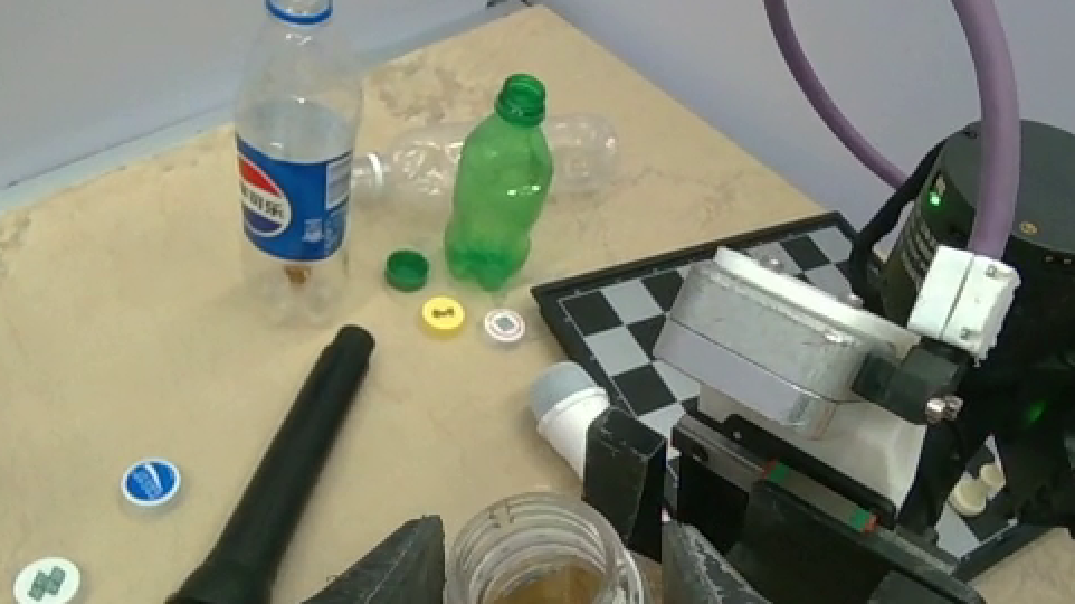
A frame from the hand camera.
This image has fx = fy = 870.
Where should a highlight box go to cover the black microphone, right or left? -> left
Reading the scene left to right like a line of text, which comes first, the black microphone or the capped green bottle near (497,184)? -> the black microphone
